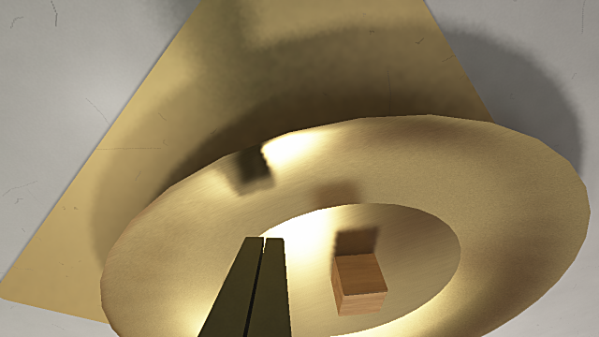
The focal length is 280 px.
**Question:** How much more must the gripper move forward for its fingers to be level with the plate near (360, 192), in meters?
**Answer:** 0.023 meters

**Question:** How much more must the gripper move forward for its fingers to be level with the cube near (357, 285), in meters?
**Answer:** 0.019 meters

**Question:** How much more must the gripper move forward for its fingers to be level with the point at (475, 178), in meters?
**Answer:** 0.020 meters

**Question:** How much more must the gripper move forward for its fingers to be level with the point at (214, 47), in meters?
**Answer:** 0.012 meters

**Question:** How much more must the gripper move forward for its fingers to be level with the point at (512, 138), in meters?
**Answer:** 0.008 meters

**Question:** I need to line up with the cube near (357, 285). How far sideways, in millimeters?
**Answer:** right 44 millimeters

